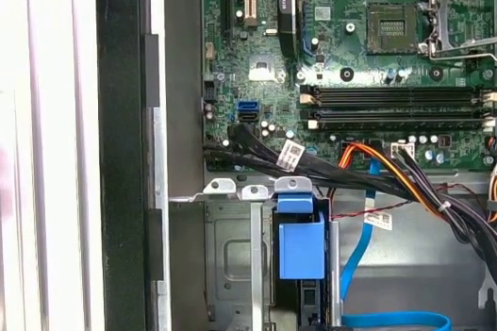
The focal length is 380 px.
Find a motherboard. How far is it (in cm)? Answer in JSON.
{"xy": [315, 58], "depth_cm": 31.5}
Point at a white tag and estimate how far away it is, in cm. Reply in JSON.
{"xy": [292, 152], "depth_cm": 24.4}
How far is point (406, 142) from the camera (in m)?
0.309
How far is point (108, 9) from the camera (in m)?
0.157
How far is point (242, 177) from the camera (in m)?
0.325
